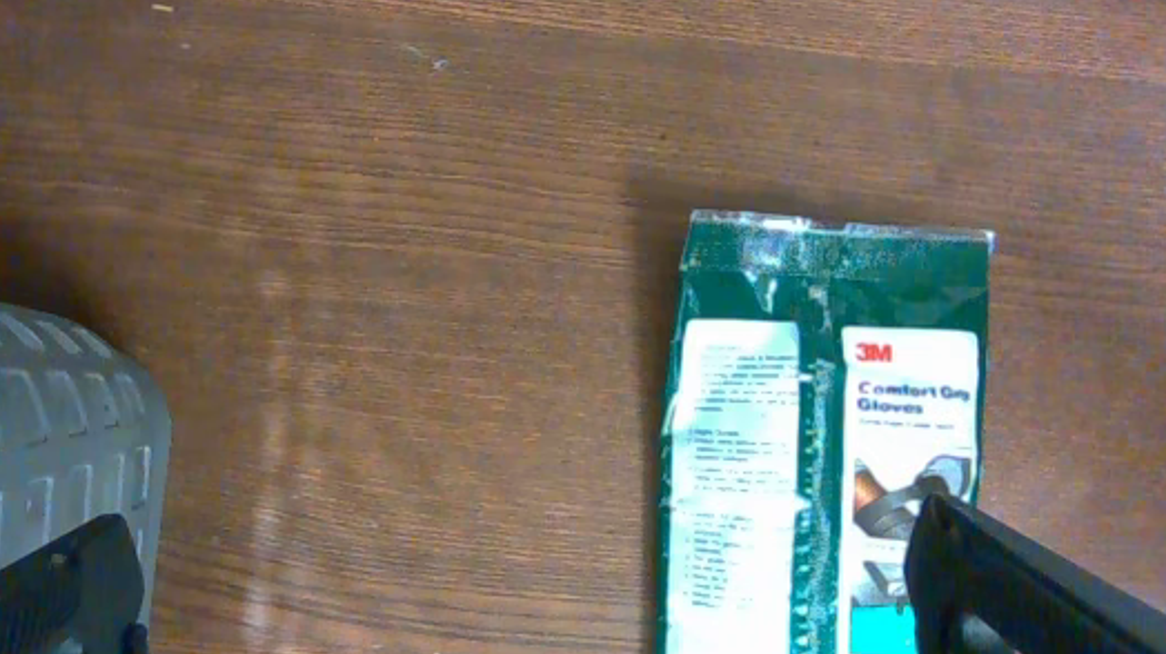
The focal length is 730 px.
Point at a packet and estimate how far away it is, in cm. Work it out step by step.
Pixel: (824, 397)
Edges: (660, 452), (980, 468)
Size in the image = √((980 - 660)² + (468 - 452)²) = 320 px
Actual size ≈ 13.3 cm
Distance = focal length × actual size / size in the image = 730 × 13.3 / 320 = 30.3 cm
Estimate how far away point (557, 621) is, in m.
0.307
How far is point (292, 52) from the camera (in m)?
0.323
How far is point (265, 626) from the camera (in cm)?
30.8
